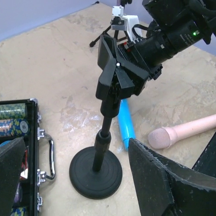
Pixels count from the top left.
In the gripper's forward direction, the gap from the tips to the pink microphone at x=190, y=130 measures 17.9cm.
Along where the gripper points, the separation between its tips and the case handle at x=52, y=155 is 12.2cm.
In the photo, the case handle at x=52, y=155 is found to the left of the gripper.
